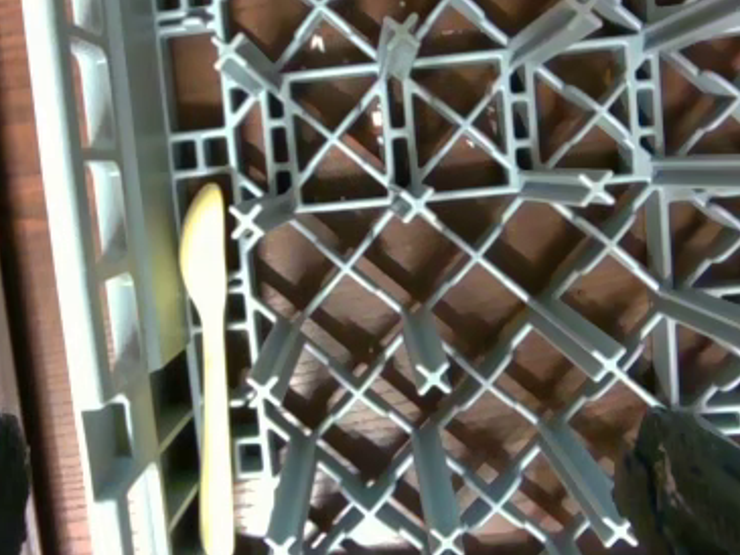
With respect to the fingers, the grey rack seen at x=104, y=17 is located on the left.
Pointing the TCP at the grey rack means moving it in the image up.
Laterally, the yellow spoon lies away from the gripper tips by 1.8 inches left.
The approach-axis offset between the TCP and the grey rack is 6.6 inches.
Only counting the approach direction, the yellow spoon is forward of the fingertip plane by 6.4 inches.
